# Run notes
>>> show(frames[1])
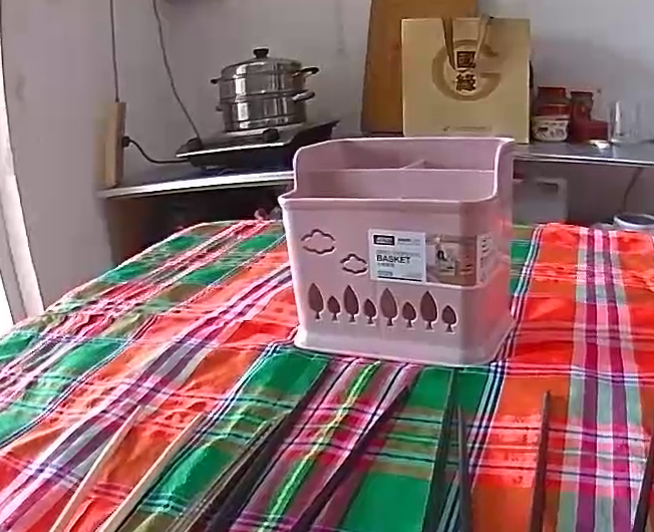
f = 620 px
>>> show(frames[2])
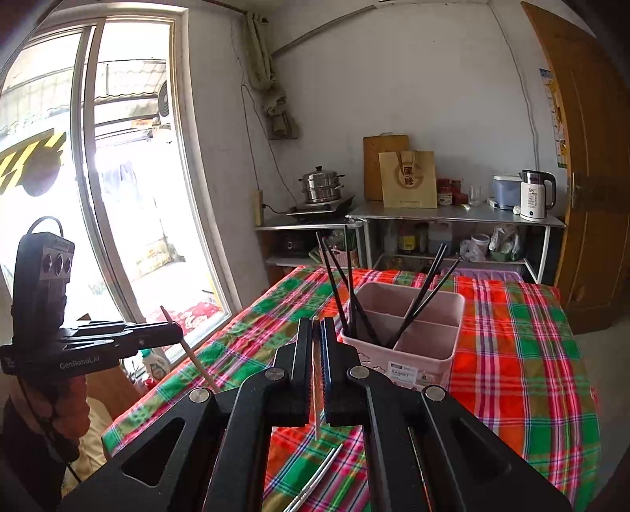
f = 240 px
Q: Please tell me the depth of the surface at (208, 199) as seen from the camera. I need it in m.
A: 1.278 m
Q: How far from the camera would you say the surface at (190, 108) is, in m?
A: 1.063 m
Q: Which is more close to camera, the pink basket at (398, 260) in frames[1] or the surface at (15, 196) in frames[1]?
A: The pink basket at (398, 260) in frames[1]
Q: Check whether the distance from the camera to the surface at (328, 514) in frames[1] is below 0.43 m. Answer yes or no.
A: Yes
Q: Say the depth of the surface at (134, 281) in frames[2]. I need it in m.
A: 2.744 m
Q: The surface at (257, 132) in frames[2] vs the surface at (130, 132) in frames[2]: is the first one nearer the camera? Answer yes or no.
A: Yes
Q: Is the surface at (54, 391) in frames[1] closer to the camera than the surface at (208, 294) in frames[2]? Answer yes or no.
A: Yes
